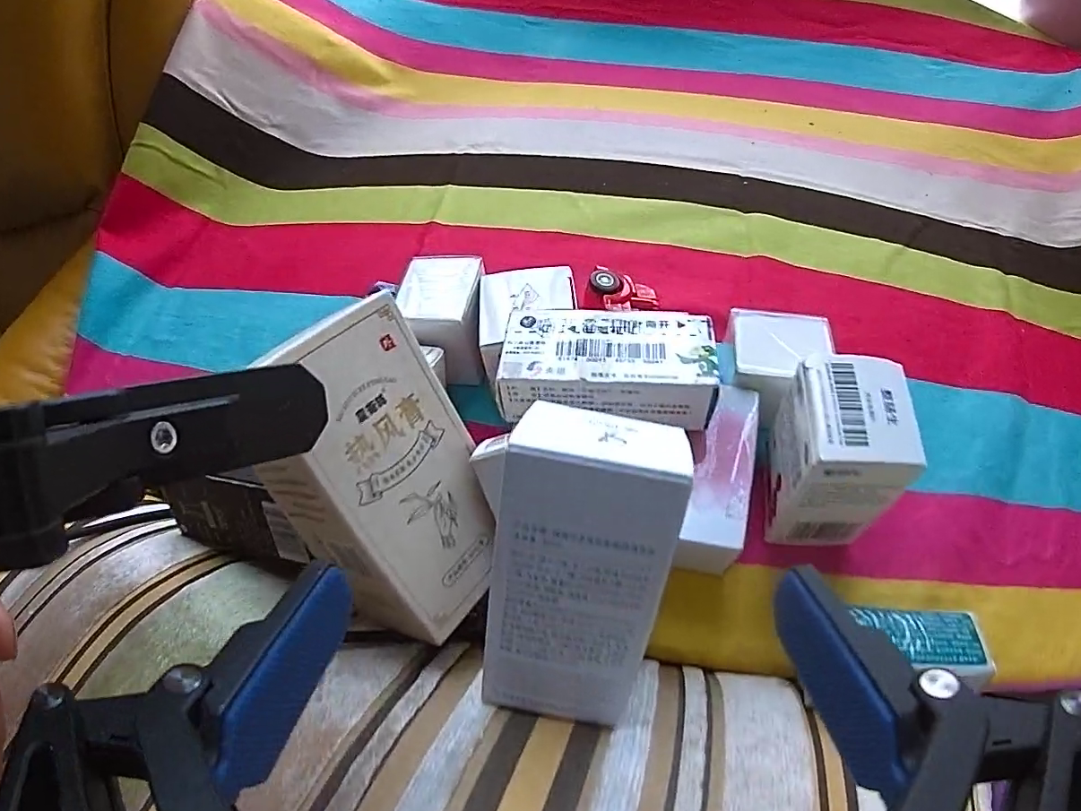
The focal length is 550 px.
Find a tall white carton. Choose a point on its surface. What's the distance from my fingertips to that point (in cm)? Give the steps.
Where the fingertips would meet: pixel (569, 558), depth ~ 12.9 cm
Tall white carton: pixel (582, 551), depth ~ 12.0 cm
Forward = object depth - fingertip depth = 12.0 - 12.9 = -0.9 cm
Right of the fingertips ~ 0.3 cm
Down from the fingertips ~ -0.4 cm
Straight-line distance = sqrt(forward**2 + right**2 + down**2) = sqrt((-0.9)**2 + 0.3**2 + (-0.4)**2) = 1.0 cm
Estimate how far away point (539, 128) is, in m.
0.385
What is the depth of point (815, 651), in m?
0.088
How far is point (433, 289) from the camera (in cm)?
22.8
